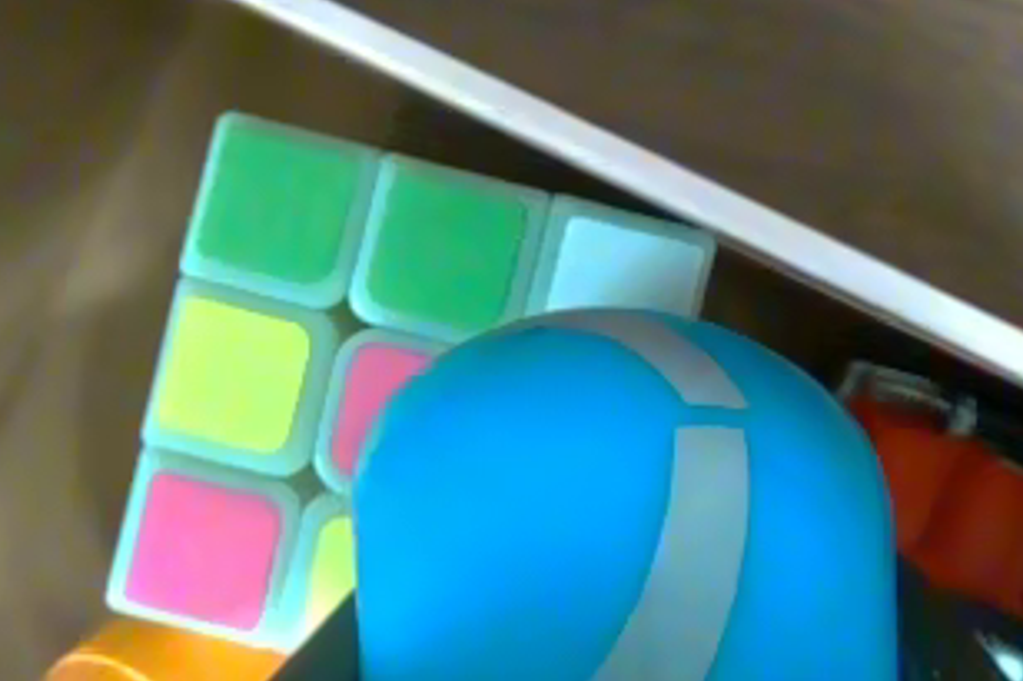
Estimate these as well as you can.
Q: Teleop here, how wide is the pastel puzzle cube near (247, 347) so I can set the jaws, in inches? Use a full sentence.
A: The width across the pastel puzzle cube near (247, 347) works out to 0.8 inches.
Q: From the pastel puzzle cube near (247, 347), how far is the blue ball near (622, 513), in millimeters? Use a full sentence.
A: The 3D distance between the pastel puzzle cube near (247, 347) and the blue ball near (622, 513) comes to 64 millimeters.
